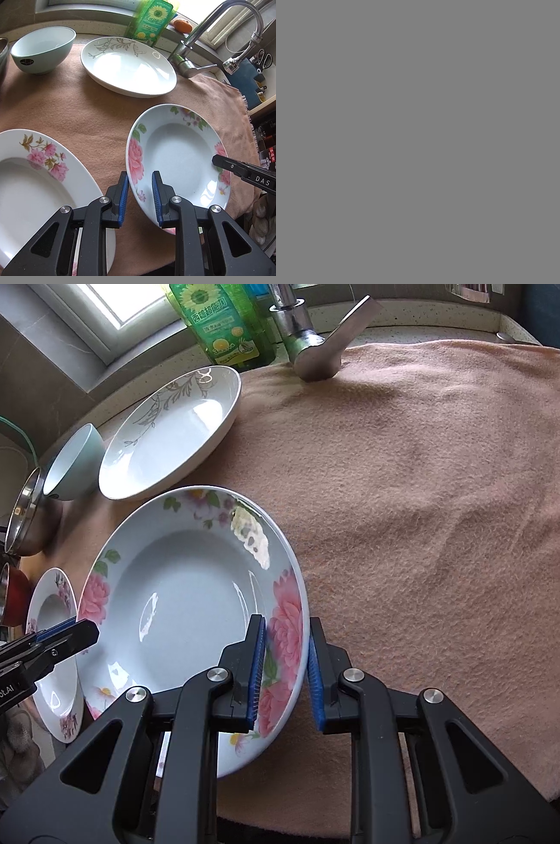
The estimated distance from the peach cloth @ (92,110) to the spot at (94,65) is 10 centimetres.
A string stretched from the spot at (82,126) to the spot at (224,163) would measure 21 centimetres.
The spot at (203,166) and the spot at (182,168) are 4 centimetres apart.
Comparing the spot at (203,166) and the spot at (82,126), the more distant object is the spot at (203,166).
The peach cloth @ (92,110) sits 17 centimetres from the camera.
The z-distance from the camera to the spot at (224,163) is 16 centimetres.
